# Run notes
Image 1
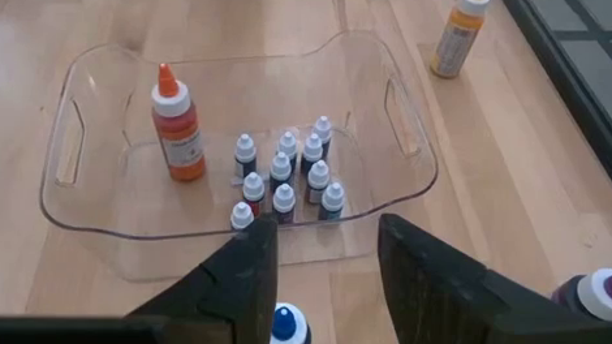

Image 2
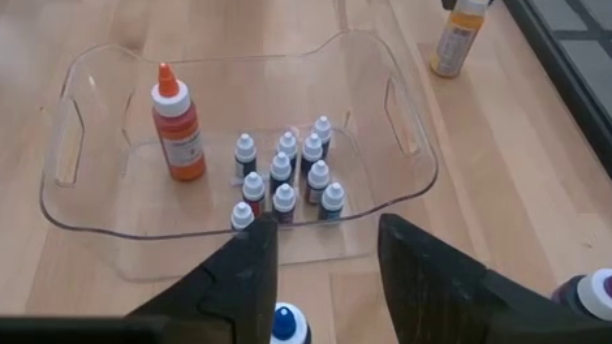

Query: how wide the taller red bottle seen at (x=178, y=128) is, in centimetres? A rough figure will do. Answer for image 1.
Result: Best guess: 3 centimetres.
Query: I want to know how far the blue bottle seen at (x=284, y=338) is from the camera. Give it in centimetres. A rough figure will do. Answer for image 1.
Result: Around 23 centimetres.
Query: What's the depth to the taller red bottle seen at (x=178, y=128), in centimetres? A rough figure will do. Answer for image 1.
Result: The camera is 33 centimetres from the taller red bottle seen at (x=178, y=128).
